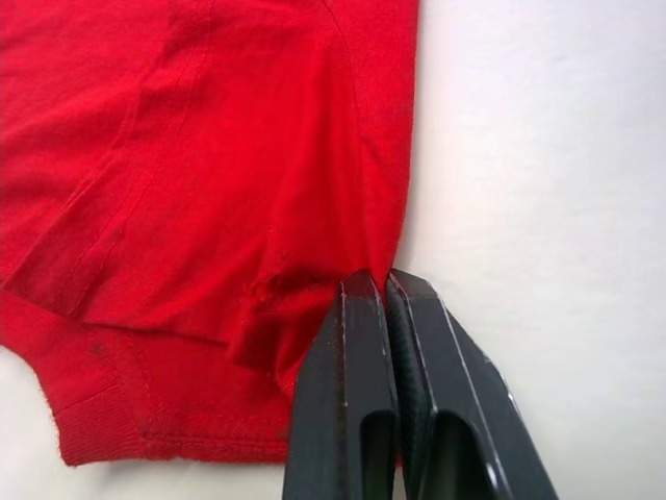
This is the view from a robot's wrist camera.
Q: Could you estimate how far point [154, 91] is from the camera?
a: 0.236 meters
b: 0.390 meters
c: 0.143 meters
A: c: 0.143 meters
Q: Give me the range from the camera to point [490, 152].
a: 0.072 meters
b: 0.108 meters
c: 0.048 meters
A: b: 0.108 meters
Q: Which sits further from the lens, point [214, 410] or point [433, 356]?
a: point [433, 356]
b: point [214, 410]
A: b: point [214, 410]
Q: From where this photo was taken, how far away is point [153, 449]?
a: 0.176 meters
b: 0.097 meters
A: b: 0.097 meters
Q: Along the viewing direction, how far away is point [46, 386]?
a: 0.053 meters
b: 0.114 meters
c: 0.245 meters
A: b: 0.114 meters
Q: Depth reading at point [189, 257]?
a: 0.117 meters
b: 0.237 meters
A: a: 0.117 meters
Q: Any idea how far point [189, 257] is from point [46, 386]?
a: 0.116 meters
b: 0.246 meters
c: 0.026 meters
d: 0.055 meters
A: d: 0.055 meters
